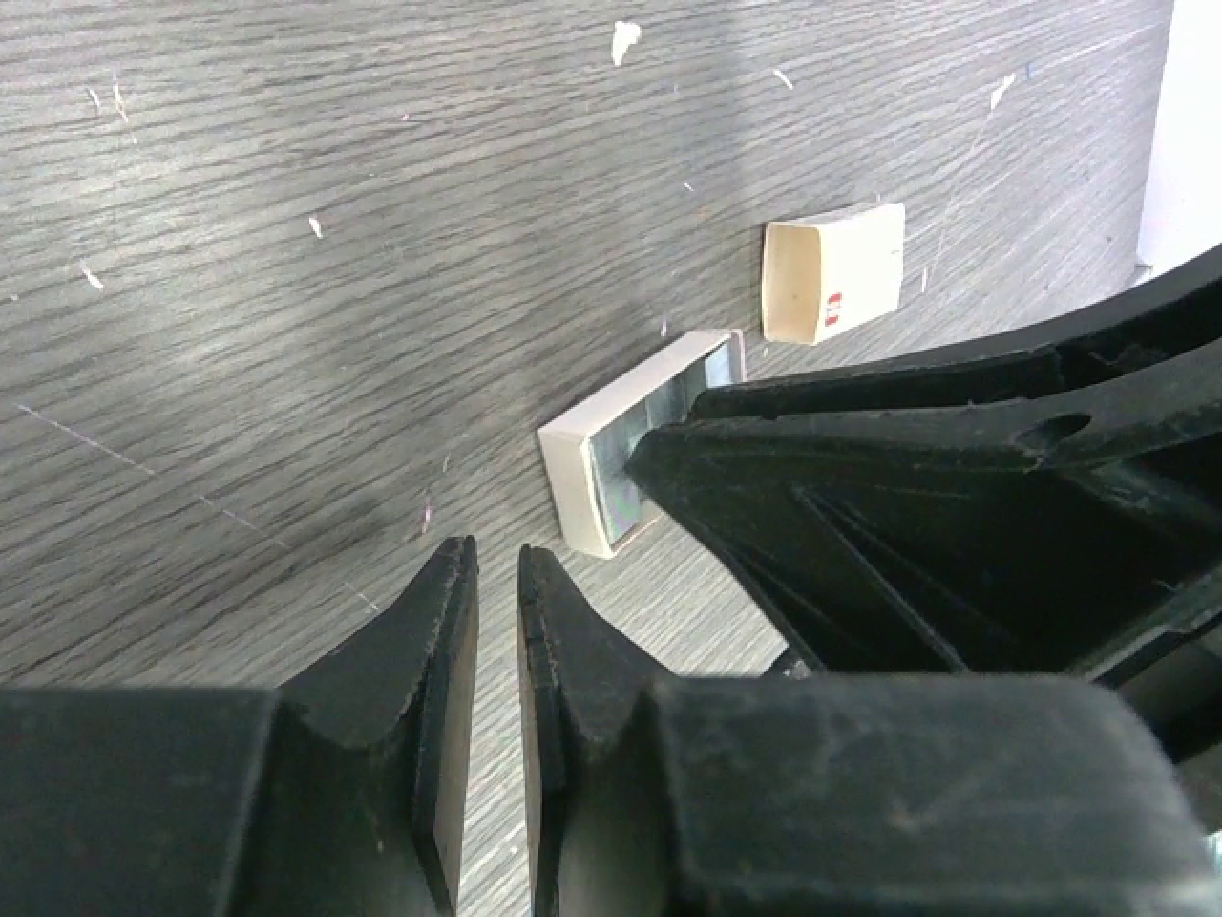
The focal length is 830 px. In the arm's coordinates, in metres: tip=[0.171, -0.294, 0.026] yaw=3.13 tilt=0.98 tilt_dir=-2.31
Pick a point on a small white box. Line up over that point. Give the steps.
Small white box: at (831, 258)
Spot straight below the gripper: (441, 546)
Error right in the image ≈ 0.113 m
Error up in the image ≈ 0.056 m
Image right, in the arm's axes = (cos(yaw), sin(yaw)) = (cos(3.13), sin(3.13)) = (-1.000, 0.012)
Image up, in the arm's axes = (-sin(yaw), cos(yaw)) = (-0.012, -1.000)
Move = error right * image right + error up * image up = 0.113 * (-1.000, 0.012) + 0.056 * (-0.012, -1.000) = (-0.114, -0.055) m
Goal = tip + move = (0.171, -0.294) + (-0.114, -0.055) = (0.057, -0.349) m
Length of the move = sqrt((-0.114)^2 + (-0.055)^2) = 0.127 m
Lined up already (within 0.02 m)? 0.127 >= 0.02, so no
